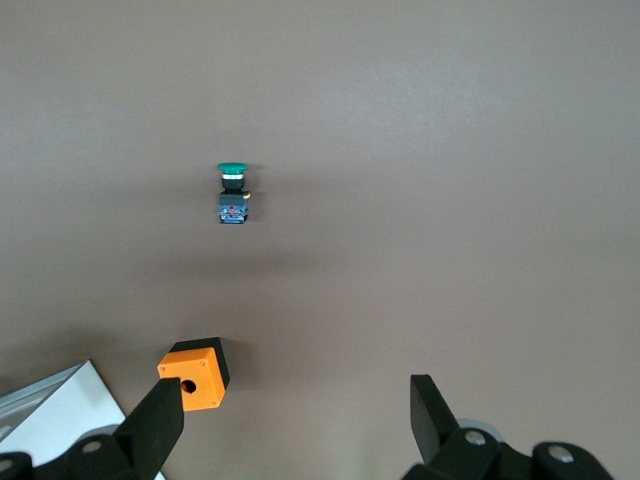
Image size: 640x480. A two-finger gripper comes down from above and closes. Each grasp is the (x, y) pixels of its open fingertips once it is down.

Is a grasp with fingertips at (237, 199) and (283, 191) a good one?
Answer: No

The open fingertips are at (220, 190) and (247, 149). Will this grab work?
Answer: No

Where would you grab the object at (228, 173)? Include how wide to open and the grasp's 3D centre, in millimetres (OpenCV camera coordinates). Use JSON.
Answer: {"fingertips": [[215, 191], [258, 192]], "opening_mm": 58, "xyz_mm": [-115, -67, 521]}

